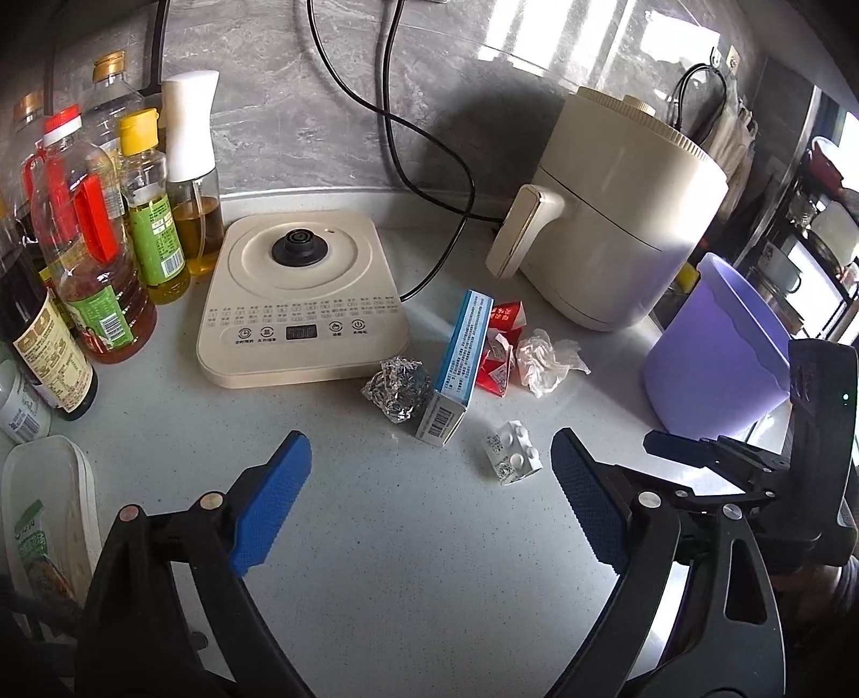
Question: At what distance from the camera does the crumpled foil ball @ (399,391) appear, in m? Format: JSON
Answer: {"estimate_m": 0.210}

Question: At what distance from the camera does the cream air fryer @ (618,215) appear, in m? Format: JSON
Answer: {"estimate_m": 0.264}

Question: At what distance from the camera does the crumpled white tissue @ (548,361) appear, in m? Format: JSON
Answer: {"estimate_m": 0.298}

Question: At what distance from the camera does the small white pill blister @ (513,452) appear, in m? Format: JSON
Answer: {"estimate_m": 0.219}

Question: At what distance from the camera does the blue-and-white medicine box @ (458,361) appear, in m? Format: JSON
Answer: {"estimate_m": 0.205}

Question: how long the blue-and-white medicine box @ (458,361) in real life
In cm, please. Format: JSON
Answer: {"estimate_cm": 12.0}

